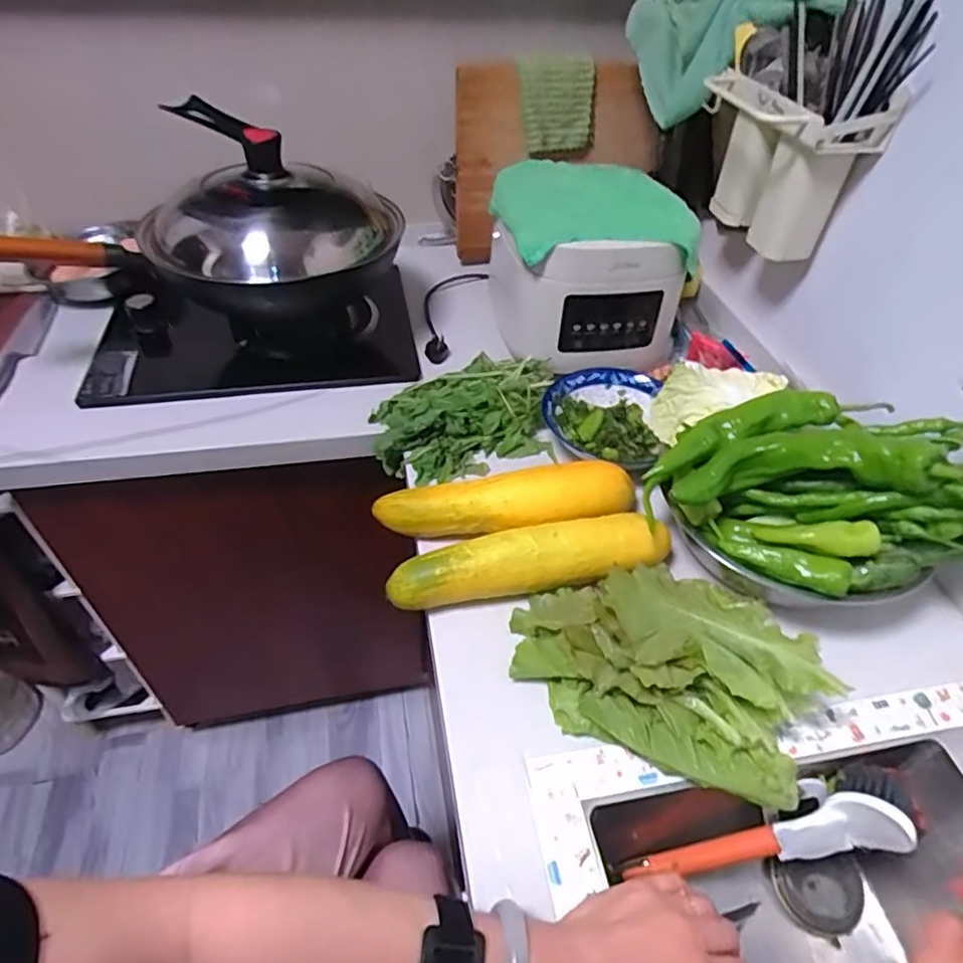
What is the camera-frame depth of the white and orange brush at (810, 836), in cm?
52.4
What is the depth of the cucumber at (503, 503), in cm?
62.1
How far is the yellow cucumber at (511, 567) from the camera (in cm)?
58.0
